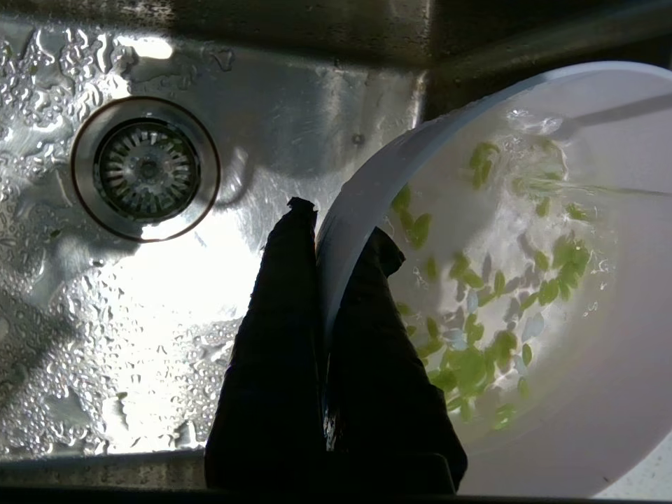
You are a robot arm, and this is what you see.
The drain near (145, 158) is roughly 4.7 in across.
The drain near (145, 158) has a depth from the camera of 15.2 in.
